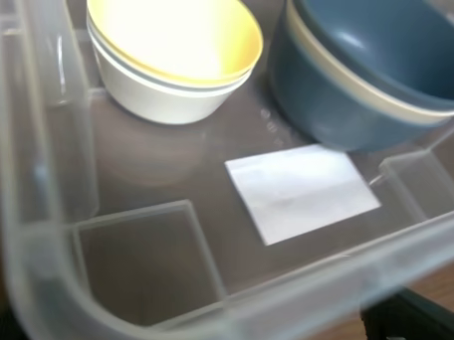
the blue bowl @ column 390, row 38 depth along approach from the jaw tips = 27cm.
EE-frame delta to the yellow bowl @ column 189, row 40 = Left: 1cm, up: 6cm, forward: 23cm.
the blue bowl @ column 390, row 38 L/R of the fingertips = Right.
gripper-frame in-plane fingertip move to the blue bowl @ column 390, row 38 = Right: 19cm, up: 6cm.
